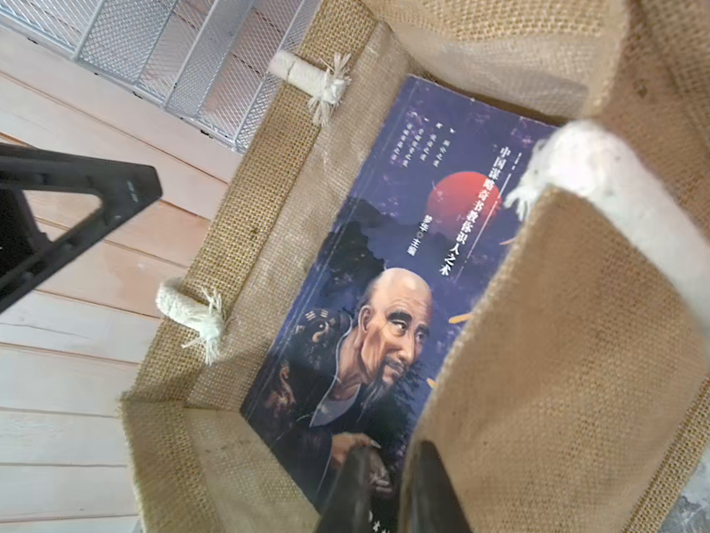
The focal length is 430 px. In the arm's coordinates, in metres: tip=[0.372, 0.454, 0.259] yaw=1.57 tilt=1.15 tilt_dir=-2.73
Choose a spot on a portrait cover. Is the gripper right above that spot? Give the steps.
Portrait cover: pixel (403, 246)
Where the gripper would land: (669, 485)
Offset right in the picture ≈ -0.048 m
Offset up in the picture ≈ 0.090 m
Picture right, in the arm's axes = (cos(yaw), sin(yaw)) = (cos(1.57), sin(1.57)) = (0.001, 1.000)
Picture up, in the arm's axes = (-sin(yaw), cos(yaw)) = (-1.000, 0.001)
Move = offset right · picture right + offset up · picture up = -0.048 · (0.001, 1.000) + 0.090 · (-1.000, 0.001) = (-0.090, -0.048) m
Goal = tip + move = (0.372, 0.454) + (-0.090, -0.048) = (0.282, 0.406) m
Length of the move = √((-0.090)² + (-0.048)²) = 0.102 m
Lined up (within 0.02 m)? 0.102 ≥ 0.02, so no
